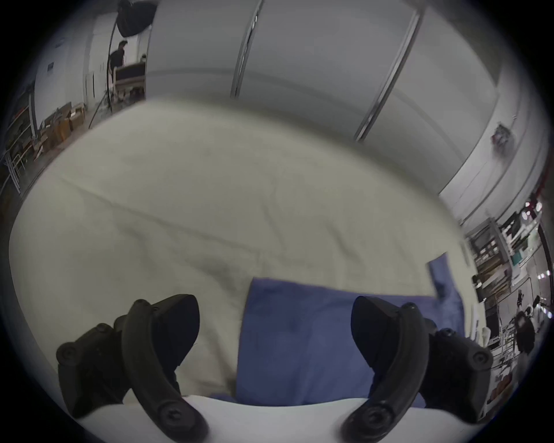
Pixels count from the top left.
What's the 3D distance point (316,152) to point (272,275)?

39.1 centimeters

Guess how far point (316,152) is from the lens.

44.9 centimeters

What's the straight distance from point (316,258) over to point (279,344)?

12.7 centimeters

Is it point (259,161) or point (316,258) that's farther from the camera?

point (259,161)

